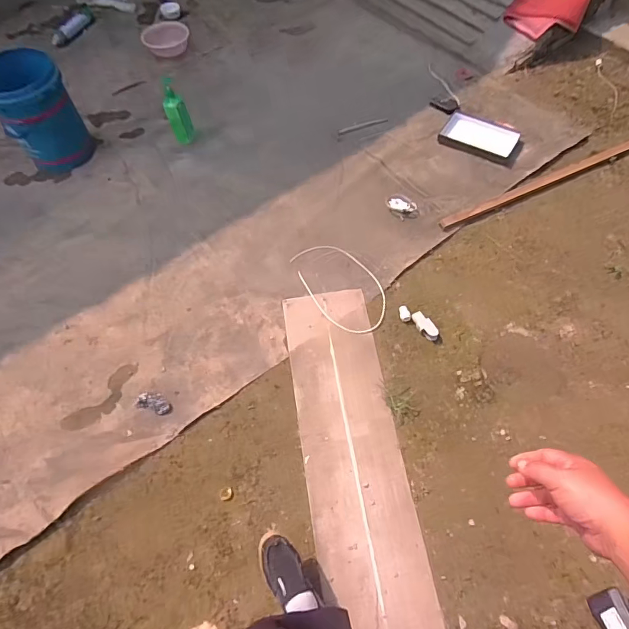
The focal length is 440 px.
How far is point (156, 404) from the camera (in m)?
1.36
